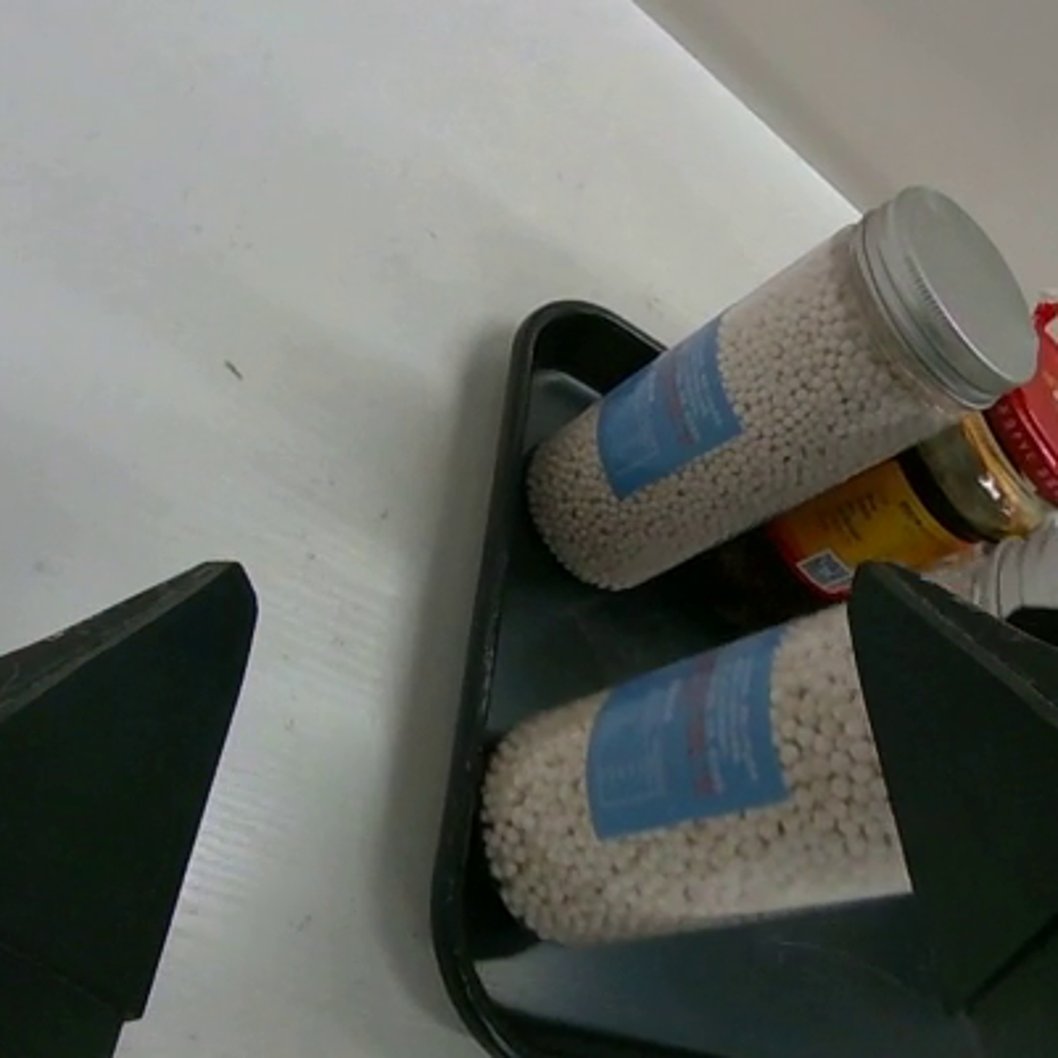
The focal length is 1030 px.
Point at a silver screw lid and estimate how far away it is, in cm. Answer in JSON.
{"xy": [935, 273], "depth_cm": 24.2}
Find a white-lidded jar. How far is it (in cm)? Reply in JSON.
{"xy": [895, 331], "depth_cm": 24.2}
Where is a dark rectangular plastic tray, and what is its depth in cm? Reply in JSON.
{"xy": [800, 998], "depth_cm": 32.2}
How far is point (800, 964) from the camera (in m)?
0.328
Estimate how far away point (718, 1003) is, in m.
0.299
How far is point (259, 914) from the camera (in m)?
0.227
